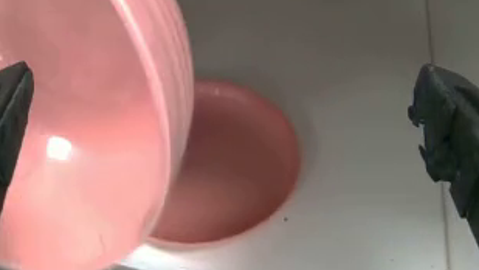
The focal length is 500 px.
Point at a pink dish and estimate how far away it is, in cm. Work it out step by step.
Pixel: (237, 176)
Edges: (214, 242), (257, 95)
Span in the image = √((257 - 214)² + (242 - 95)²) = 153 px
Physical span ≈ 11.8 cm
Depth = focal length · physical span / span in the image = 500 · 11.8 / 153 = 38.6 cm
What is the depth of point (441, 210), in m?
0.336
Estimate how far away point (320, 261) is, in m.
0.326
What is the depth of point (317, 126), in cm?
39.6
